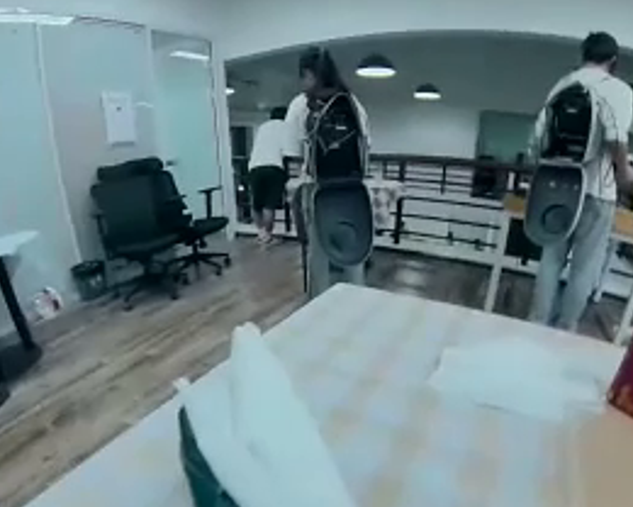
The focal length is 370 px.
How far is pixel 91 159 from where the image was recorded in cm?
295.5

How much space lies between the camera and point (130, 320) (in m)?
2.414

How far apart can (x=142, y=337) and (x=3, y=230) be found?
1.428m

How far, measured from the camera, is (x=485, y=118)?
440.0cm

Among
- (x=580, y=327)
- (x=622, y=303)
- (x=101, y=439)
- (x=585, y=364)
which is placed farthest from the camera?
(x=622, y=303)

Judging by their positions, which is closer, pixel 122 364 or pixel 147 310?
pixel 122 364

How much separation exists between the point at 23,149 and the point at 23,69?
25.04 inches

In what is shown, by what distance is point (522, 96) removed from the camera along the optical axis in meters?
4.204

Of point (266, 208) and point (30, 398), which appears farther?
point (266, 208)

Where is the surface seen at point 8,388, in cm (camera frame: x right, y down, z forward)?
(-173.6, 64.0, 156.9)

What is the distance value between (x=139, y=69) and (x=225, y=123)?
1247mm

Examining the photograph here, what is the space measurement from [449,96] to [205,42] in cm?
283.9

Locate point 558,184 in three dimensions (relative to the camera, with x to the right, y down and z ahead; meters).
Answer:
(1.268, -0.428, 1.861)

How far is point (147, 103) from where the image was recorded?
346.9 cm

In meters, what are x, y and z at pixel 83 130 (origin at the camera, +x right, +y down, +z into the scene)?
(-1.901, -1.146, 2.878)

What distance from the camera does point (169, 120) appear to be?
3749 mm

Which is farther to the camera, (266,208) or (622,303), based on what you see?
(266,208)

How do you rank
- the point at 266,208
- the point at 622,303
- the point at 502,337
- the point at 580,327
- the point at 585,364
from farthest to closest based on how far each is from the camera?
the point at 266,208 > the point at 622,303 > the point at 580,327 > the point at 502,337 > the point at 585,364

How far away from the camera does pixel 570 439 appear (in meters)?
0.313

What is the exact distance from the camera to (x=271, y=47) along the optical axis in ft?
13.665

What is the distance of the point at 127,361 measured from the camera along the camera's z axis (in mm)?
1859

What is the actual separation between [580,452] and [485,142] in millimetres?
4728

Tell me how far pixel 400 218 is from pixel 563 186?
2.092 m
